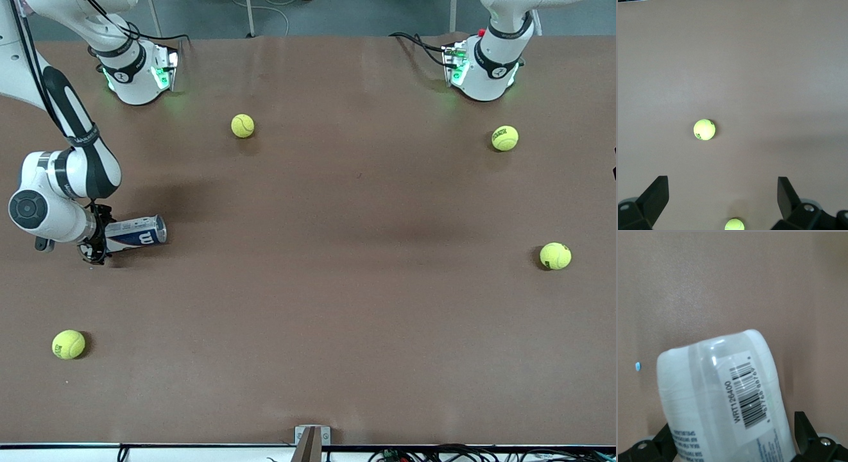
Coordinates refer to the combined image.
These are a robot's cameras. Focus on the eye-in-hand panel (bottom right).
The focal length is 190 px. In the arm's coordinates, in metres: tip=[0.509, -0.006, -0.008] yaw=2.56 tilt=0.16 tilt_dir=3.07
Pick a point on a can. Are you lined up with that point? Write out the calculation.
Can: at (723, 399)
Spot straight below the gripper: (739, 415)
Error right in the image ≈ -0.014 m
Error up in the image ≈ 0.030 m
Image right, in the arm's axes = (cos(yaw), sin(yaw)) = (cos(2.56), sin(2.56)) = (-0.836, 0.549)
Image up, in the arm's axes = (-sin(yaw), cos(yaw)) = (-0.549, -0.836)
Move = error right * image right + error up * image up = -0.014 * (-0.836, 0.549) + 0.030 * (-0.549, -0.836) = (-0.005, -0.033) m
Target = tip + move = (0.509, -0.006) + (-0.005, -0.033) = (0.504, -0.039) m
Length of the move = sqrt((-0.005)^2 + (-0.033)^2) = 0.033 m
Lined up (within 0.02 m)? 0.033 >= 0.02, so no
